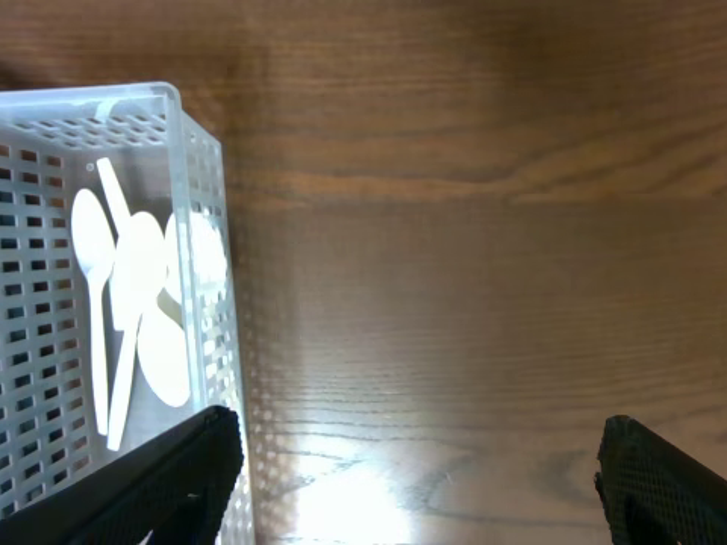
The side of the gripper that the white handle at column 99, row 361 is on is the left.
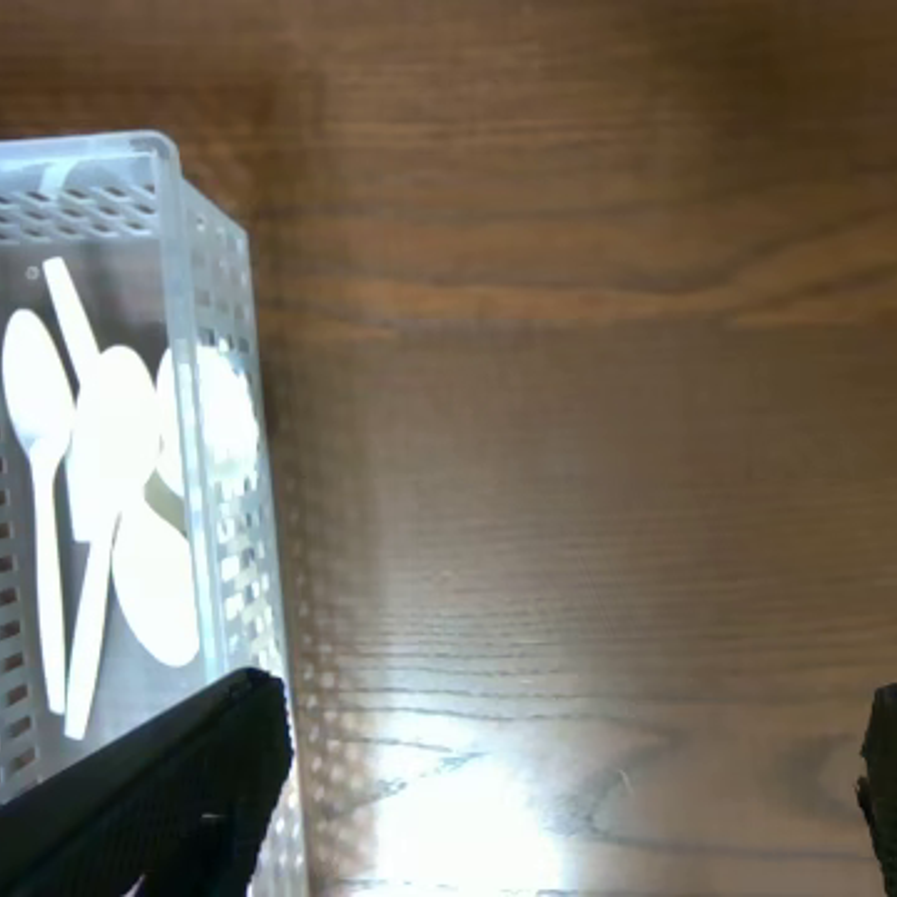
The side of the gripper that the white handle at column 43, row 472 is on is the left.
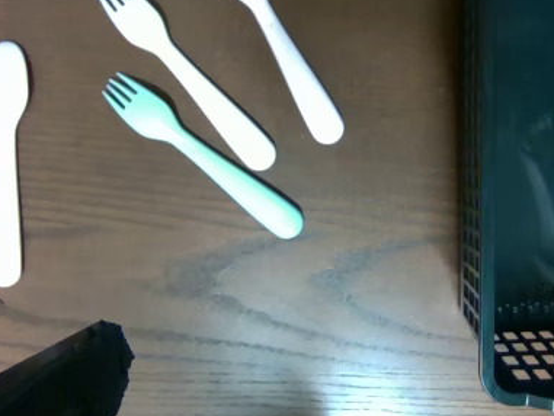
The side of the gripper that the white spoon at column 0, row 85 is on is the left.
